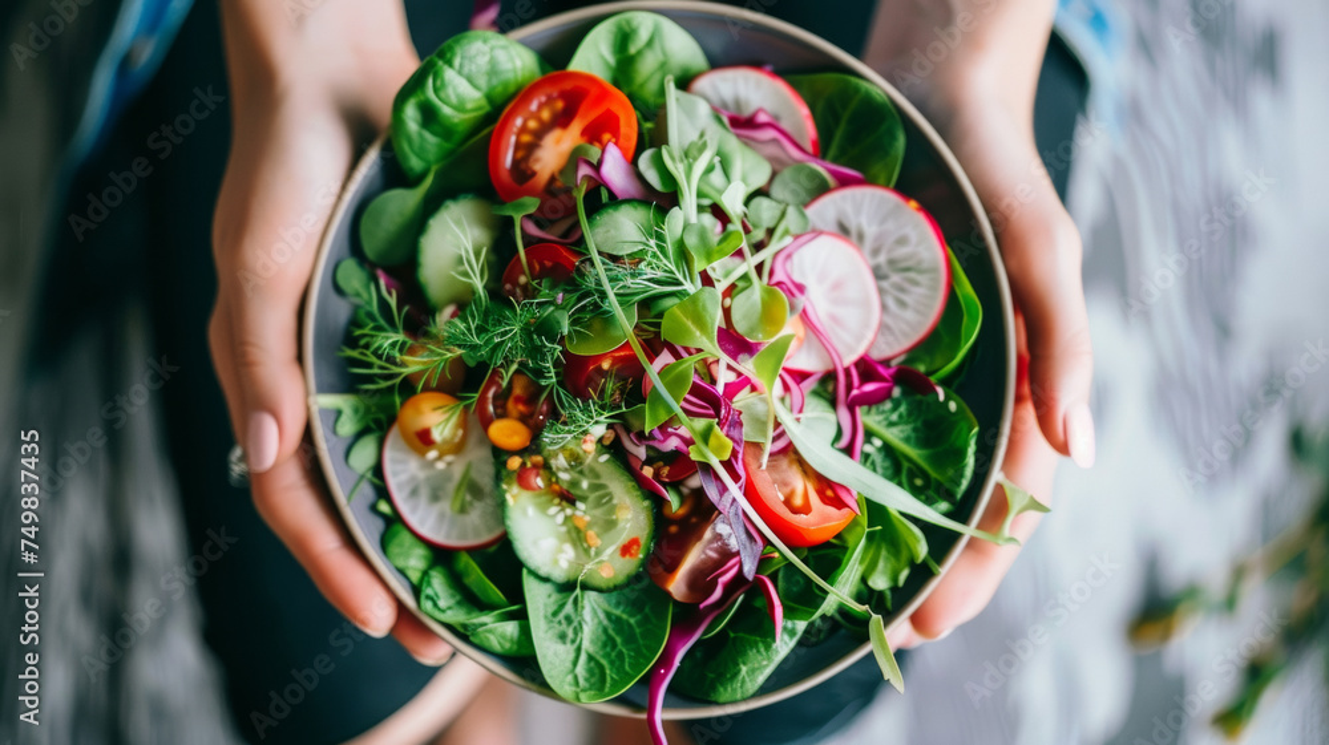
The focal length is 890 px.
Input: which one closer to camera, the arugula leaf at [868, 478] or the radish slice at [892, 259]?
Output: arugula leaf
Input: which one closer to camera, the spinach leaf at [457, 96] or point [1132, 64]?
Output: spinach leaf at [457, 96]
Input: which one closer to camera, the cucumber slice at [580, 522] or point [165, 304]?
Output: cucumber slice at [580, 522]
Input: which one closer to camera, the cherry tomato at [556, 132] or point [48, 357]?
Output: cherry tomato at [556, 132]
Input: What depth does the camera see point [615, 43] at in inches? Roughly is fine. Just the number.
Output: 9
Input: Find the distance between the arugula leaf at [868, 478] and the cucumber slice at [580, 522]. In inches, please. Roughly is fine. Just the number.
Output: 3
